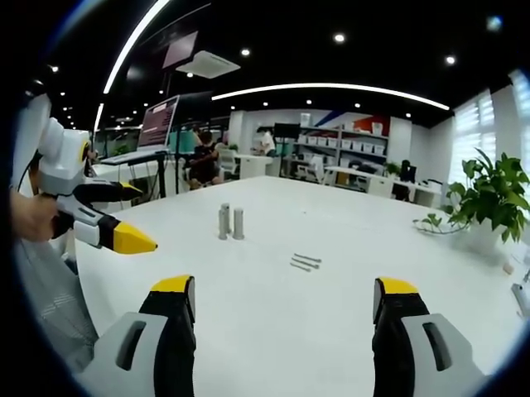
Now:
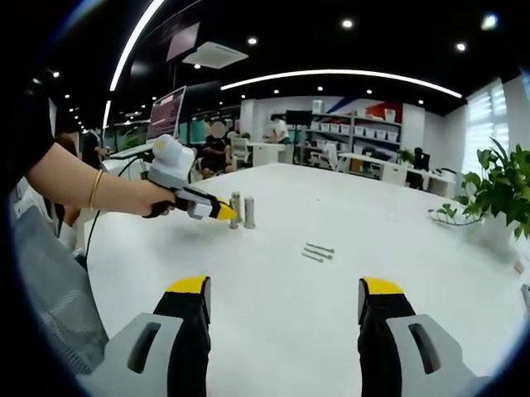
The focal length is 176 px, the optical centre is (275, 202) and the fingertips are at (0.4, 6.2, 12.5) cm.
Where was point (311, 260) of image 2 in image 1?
[298, 269]
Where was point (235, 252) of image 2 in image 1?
[224, 261]
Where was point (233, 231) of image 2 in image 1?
[222, 241]
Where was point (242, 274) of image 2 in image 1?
[231, 281]
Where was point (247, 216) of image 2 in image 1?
[236, 227]
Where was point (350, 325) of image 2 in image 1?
[342, 330]
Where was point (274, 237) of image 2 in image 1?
[262, 248]
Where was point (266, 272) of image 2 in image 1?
[255, 280]
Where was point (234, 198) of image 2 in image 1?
[224, 210]
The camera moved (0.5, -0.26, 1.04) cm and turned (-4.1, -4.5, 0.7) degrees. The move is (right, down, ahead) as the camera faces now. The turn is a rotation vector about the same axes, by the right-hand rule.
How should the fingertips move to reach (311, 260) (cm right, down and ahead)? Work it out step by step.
Same point in image 1: (298, 269)
Lens distortion: small
Without the rotation = (298, 269) rotated by (4.1, 4.5, -0.7) degrees = (312, 255)
Disparity in y = 255 - 260 = -5 px, too small to triangulate
Depth: about 27.2 cm
Right of the camera: about 5.7 cm
Down from the camera: about 9.5 cm
From the fingertips = (right, down, depth) - fingertips = (5.7, 9.5, 27.2) - (0.4, 6.2, 12.5) = (5.3, 3.3, 14.7) cm
Is that point where the fingertips would close? no
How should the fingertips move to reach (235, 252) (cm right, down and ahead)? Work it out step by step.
Same point in image 1: (224, 261)
Lens distortion: small
Without the rotation = (224, 261) rotated by (4.1, 4.5, -0.7) degrees = (240, 247)
Disparity in x = 240 - 235 = 5 px, too small to triangulate
Depth: about 28.1 cm
Right of the camera: about -6.8 cm
Down from the camera: about 8.5 cm
From the fingertips = (right, down, depth) - fingertips = (-6.8, 8.5, 28.1) - (0.4, 6.2, 12.5) = (-7.2, 2.3, 15.6) cm
Is that point where the fingertips would close? no
